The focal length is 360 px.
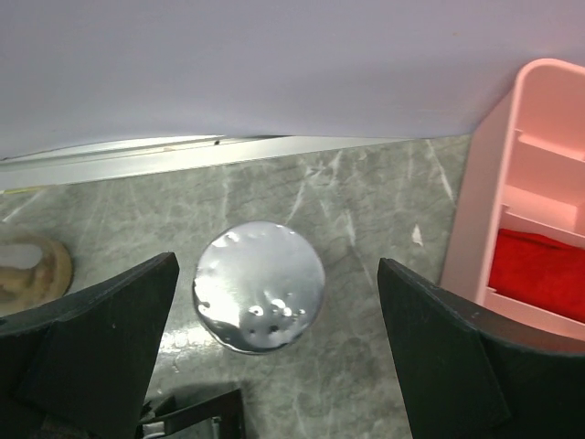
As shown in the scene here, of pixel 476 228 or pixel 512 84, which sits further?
pixel 512 84

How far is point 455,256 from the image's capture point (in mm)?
285

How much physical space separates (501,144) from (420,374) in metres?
0.219

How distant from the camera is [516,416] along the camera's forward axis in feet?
0.202

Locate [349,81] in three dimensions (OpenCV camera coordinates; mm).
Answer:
(44, -106, 270)

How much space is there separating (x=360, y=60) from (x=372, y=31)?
0.027 metres

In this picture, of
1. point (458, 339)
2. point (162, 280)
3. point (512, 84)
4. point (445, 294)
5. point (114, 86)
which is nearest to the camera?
point (458, 339)

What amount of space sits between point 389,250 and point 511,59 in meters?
0.172

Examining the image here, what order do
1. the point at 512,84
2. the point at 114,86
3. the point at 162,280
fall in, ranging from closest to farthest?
the point at 162,280 < the point at 114,86 < the point at 512,84

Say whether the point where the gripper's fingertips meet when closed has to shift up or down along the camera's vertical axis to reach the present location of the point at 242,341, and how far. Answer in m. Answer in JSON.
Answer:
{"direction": "down", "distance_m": 0.031}

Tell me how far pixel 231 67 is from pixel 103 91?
0.307 feet

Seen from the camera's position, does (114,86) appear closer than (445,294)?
No

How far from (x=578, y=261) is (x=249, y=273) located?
0.804 feet

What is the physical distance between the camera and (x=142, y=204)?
0.312 meters

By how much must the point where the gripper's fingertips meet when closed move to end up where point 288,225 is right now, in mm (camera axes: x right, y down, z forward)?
(3, -15, 163)

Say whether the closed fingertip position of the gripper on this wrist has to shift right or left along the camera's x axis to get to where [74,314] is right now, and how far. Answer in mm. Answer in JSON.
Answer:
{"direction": "left", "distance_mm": 45}

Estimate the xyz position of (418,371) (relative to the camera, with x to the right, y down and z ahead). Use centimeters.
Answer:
(3.6, 4.3, 10.1)

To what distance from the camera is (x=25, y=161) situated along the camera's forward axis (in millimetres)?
320

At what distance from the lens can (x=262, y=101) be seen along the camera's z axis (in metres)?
0.286

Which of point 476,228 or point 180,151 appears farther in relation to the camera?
point 180,151

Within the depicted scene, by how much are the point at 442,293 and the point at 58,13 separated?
0.739ft

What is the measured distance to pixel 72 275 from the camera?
0.294 metres

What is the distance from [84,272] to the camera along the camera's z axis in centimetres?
29.5

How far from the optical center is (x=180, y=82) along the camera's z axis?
0.250m

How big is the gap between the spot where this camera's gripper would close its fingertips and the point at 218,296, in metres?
0.028

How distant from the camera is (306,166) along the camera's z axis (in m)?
0.327

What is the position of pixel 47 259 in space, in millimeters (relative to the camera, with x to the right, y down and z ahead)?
(-191, 29, 278)
